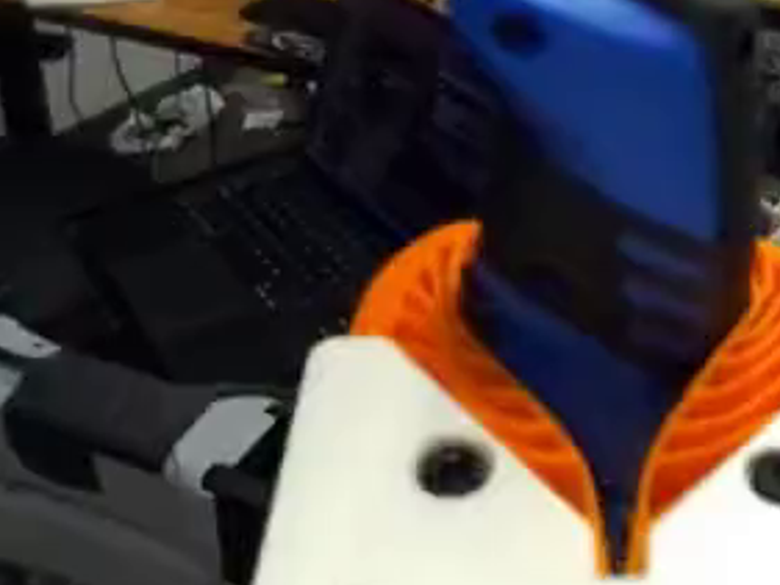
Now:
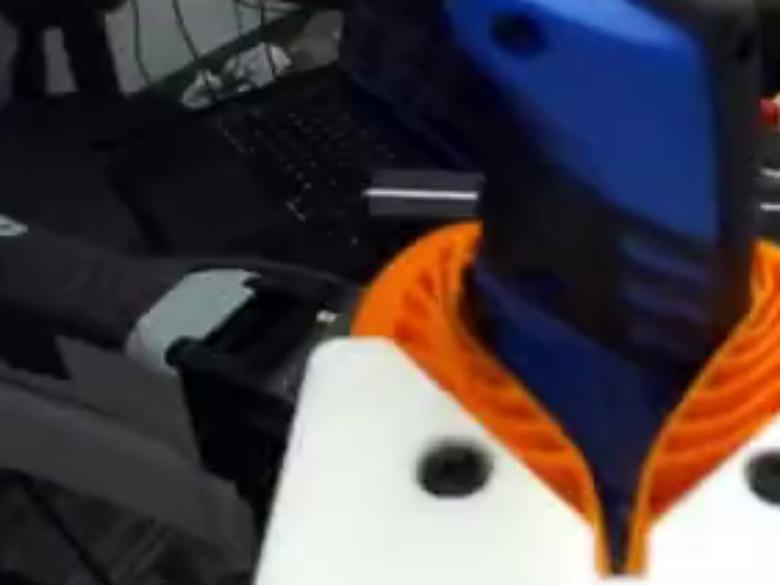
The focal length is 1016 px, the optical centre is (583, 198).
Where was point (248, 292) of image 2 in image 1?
[271, 419]
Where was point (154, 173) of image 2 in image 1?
[126, 255]
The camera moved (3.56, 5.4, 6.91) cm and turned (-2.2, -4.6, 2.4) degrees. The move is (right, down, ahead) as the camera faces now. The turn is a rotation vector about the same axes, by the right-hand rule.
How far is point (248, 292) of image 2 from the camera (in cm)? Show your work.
Same point in image 1: (271, 419)
Lens distortion: small
With the camera's turn undone = (271, 419) rotated by (2.2, 4.6, -2.4) degrees = (369, 385)
Parallax in x = 369 - 248 = 121 px
Pixels from centre = 369 - 583 = -214 px
Depth = (focal length * move right - pixels from centre * move ahead) / parallax = (1016 * 3.56 - (-214) * 6.91) / 121 = (3616.96 - (-1478.74)) / 121 = 5095.7 / 121 = 42.1 cm
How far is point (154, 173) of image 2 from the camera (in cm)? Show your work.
Same point in image 1: (126, 255)
Lens distortion: small
With the camera's turn undone = (126, 255) rotated by (2.2, 4.6, -2.4) degrees = (223, 232)
Parallax in x = 223 - 154 = 69 px
Pixels from centre = 223 - 583 = -360 px
Depth = (focal length * move right - pixels from centre * move ahead) / parallax = (1016 * 3.56 - (-360) * 6.91) / 69 = (3616.96 - (-2487.6)) / 69 = 6104.56 / 69 = 88.5 cm
